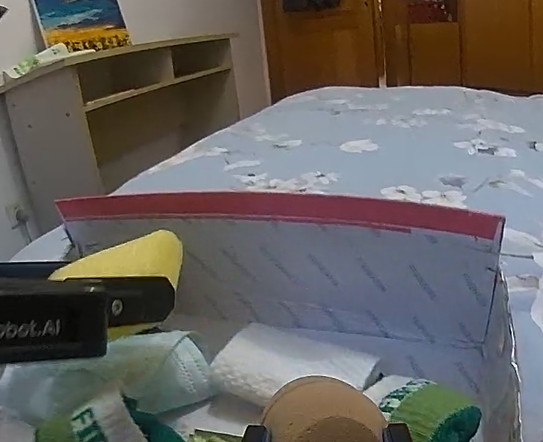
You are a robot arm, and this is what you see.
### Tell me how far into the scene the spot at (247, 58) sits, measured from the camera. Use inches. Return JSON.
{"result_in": 126.7}

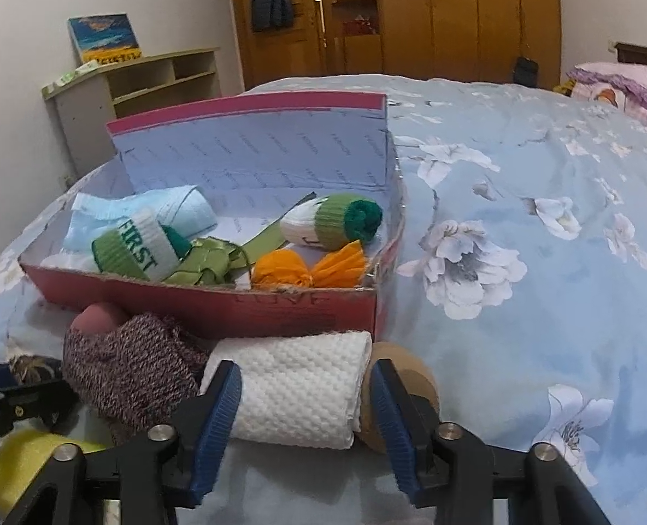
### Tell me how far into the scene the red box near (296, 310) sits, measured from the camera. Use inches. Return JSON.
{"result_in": 5.8}

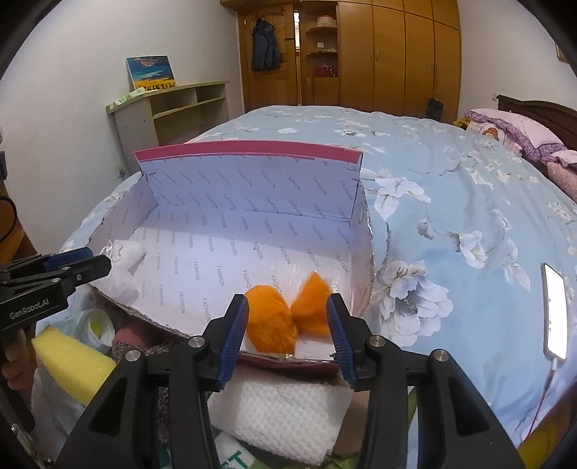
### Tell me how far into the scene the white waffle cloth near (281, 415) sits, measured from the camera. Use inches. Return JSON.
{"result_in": 3.5}

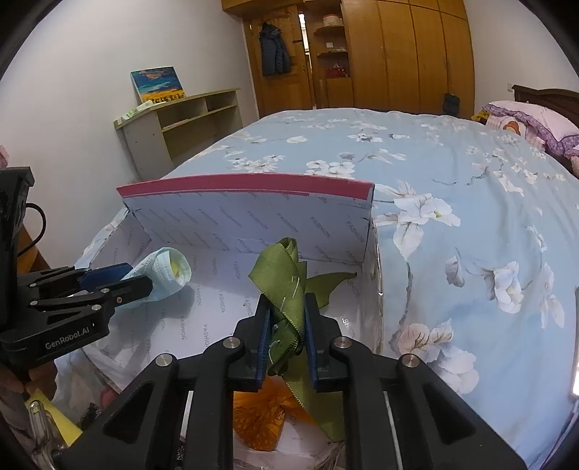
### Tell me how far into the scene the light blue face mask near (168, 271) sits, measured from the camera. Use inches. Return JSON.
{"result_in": 6.4}

